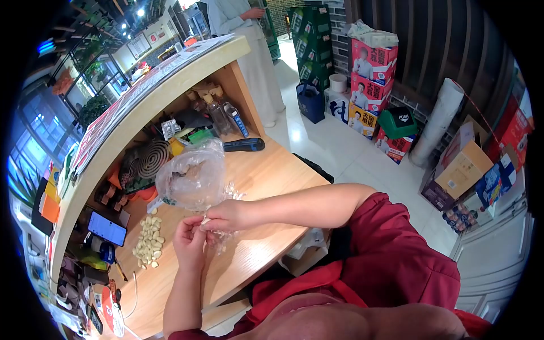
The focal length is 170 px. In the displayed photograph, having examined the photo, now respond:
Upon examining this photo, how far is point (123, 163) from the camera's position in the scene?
439 mm

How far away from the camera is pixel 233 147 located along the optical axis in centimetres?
49.5

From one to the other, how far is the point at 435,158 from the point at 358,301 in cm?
143.0

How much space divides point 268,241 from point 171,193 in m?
0.294

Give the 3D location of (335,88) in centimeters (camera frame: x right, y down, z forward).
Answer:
(53.2, -73.3, 129.9)

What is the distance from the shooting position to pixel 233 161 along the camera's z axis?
486 millimetres

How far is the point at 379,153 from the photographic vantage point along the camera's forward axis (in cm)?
121.7

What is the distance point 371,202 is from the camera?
270mm

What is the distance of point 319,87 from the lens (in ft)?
4.449

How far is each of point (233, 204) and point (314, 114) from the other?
1.378 metres

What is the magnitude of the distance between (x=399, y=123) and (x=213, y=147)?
1.156 m

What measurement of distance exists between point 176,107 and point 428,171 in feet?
5.375

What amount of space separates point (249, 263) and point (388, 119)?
118.6 cm

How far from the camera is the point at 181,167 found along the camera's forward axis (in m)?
0.342

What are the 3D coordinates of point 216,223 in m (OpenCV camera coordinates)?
(-0.105, 0.093, 0.300)

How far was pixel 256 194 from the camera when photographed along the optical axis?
1.352 feet

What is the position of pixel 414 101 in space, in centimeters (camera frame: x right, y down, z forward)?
(101.1, -51.5, 86.3)

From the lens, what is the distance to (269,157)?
45.9 centimetres
